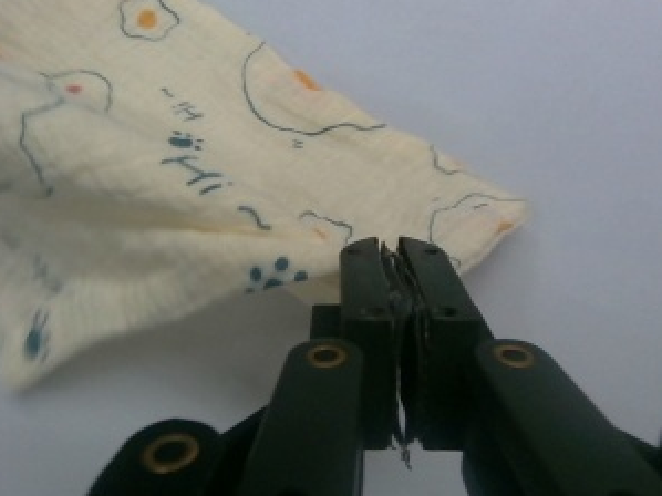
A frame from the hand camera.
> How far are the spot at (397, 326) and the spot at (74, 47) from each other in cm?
24.6
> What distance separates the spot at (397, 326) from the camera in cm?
8.2
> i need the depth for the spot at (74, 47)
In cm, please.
24.7
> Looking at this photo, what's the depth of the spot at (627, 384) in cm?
17.5
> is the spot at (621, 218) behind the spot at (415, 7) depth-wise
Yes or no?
No
